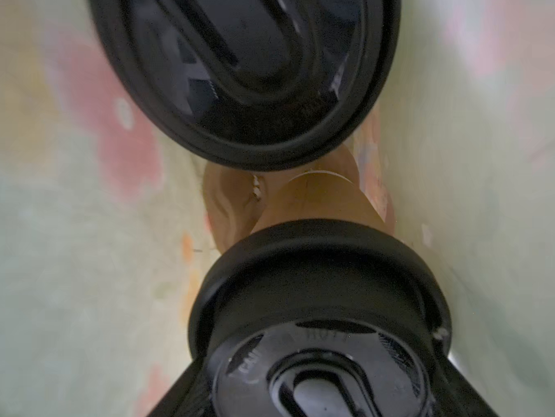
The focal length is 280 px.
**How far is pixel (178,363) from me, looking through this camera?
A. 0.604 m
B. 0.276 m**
B

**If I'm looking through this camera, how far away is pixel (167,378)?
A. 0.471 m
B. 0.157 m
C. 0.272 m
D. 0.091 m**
C

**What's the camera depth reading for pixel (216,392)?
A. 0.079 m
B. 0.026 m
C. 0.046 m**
A

